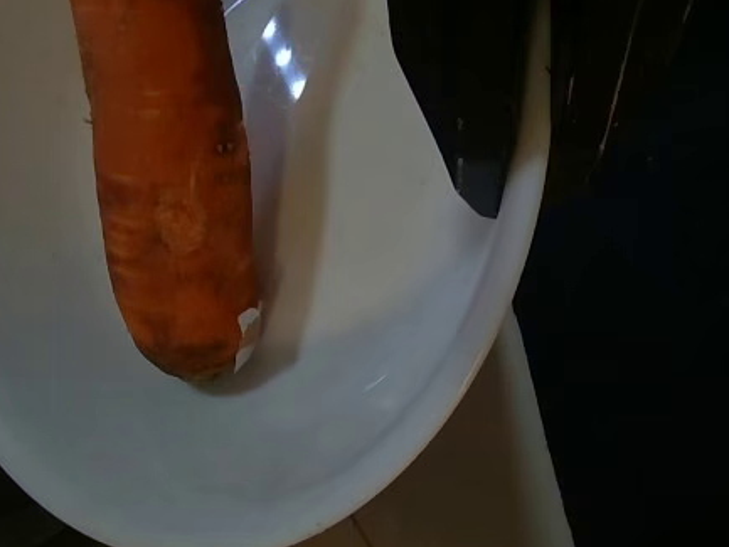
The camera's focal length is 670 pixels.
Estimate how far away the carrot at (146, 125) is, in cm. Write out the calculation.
Actual size ~ 2.7 cm
Edge pixels: (94, 134), (242, 111)
Size in the image = sqrt((242 - 94)**2 + (134 - 111)**2) = 150 px
Distance from the camera = focal length * actual size / size in the image = 670 * 2.7 / 150 = 12.1 cm
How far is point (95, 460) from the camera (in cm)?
12.8
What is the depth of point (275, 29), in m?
0.150
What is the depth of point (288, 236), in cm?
14.4
